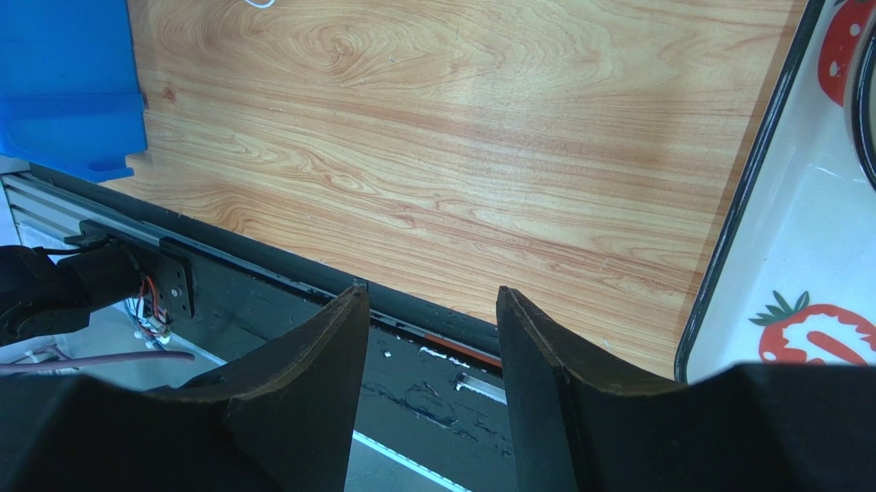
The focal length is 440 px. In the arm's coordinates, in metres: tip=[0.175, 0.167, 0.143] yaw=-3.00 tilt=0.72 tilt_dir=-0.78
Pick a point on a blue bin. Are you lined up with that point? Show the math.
Blue bin: pixel (71, 98)
Spot straight below the gripper: (539, 209)
Error right in the image ≈ -0.371 m
Error up in the image ≈ 0.066 m
Image right, in the arm's axes = (cos(yaw), sin(yaw)) = (cos(-3.00), sin(-3.00)) = (-0.990, -0.141)
Image up, in the arm's axes = (-sin(yaw), cos(yaw)) = (0.141, -0.990)
Move = error right × image right + error up × image up = -0.371 × (-0.990, -0.141) + 0.066 × (0.141, -0.990) = (0.377, -0.013) m
Target = tip + move = (0.175, 0.167) + (0.377, -0.013) = (0.552, 0.154) m
Length of the move = √(0.377² + (-0.013)²) = 0.377 m
Lined up (within 0.02 m)? 0.377 ≥ 0.02, so no
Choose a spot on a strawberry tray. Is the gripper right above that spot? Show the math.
Strawberry tray: pixel (783, 305)
Spot straight below the gripper: (539, 209)
Error right in the image ≈ 0.124 m
Error up in the image ≈ -0.033 m
Image right, in the arm's axes = (cos(yaw), sin(yaw)) = (cos(-3.00), sin(-3.00)) = (-0.990, -0.141)
Image up, in the arm's axes = (-sin(yaw), cos(yaw)) = (0.141, -0.990)
Move = error right × image right + error up × image up = 0.124 × (-0.990, -0.141) + (-0.033) × (0.141, -0.990) = (-0.127, 0.015) m
Target = tip + move = (0.175, 0.167) + (-0.127, 0.015) = (0.048, 0.182) m
Length of the move = √((-0.127)² + 0.015²) = 0.128 m
Lined up (within 0.02 m)? 0.128 ≥ 0.02, so no
